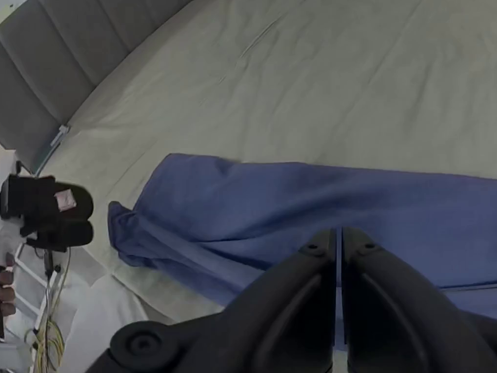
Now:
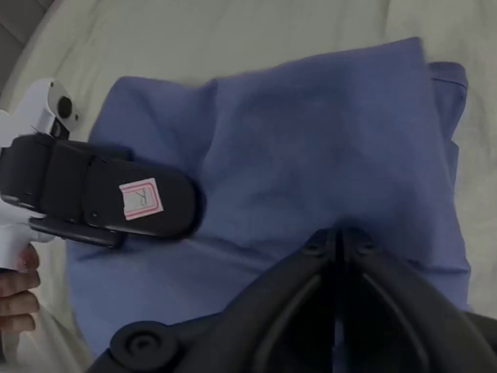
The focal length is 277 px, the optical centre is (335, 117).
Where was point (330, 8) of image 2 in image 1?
out of view
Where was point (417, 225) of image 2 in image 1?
out of view
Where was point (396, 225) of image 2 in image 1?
out of view
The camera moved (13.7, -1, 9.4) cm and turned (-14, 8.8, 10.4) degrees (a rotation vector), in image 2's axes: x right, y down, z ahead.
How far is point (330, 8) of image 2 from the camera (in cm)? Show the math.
Same point in image 1: out of view, so can't triangulate
Estimated depth ≈ 20.3 cm
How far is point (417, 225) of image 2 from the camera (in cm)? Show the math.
Same point in image 1: out of view, so can't triangulate
Estimated depth ≈ 11.8 cm
